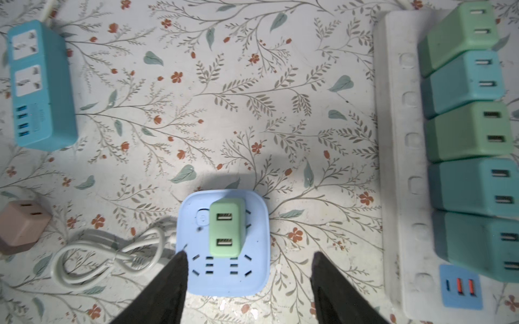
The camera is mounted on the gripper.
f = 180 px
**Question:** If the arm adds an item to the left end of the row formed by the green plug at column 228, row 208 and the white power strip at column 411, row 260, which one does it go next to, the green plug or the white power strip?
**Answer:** the green plug

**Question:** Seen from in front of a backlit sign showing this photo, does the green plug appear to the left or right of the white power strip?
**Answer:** left

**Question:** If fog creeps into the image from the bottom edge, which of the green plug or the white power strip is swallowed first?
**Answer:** the white power strip

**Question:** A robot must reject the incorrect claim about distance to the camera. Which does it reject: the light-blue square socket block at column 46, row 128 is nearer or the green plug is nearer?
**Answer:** the light-blue square socket block is nearer

